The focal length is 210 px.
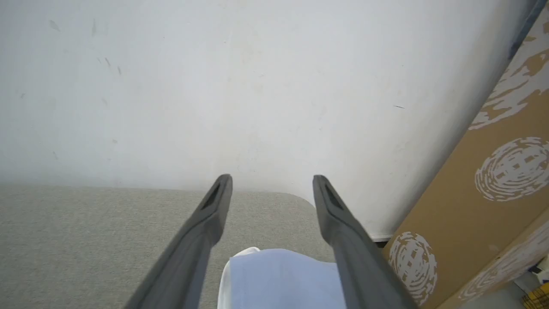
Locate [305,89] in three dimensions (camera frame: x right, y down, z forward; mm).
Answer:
(73, -147, 482)

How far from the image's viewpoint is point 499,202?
1.626 feet

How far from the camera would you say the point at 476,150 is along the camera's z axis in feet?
1.812

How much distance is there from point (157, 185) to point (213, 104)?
255mm

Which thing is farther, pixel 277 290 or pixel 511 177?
pixel 511 177

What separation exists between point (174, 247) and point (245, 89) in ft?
1.391

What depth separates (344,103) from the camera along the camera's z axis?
20.50 inches

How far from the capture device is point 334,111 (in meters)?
0.527

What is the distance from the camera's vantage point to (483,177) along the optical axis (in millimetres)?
532

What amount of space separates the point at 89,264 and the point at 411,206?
0.940 m

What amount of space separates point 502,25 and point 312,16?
522 millimetres

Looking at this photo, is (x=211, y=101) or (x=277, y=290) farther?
(x=211, y=101)

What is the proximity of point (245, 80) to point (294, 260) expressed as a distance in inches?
13.79

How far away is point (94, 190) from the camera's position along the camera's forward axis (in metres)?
0.362

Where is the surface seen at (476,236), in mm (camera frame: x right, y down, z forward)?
(534, 218, 532)

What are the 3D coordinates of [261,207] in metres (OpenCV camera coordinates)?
(-0.024, 0.109, 0.422)

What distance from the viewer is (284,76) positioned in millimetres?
458

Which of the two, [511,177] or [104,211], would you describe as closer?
[104,211]

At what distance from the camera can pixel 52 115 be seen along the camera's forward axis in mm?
399

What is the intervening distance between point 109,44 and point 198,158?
0.278 meters

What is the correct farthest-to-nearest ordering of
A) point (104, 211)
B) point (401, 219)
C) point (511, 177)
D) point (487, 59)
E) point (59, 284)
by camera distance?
point (401, 219) > point (487, 59) > point (511, 177) > point (104, 211) > point (59, 284)

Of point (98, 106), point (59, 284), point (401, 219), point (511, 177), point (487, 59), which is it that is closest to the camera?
point (59, 284)

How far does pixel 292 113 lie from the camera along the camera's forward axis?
0.507 metres
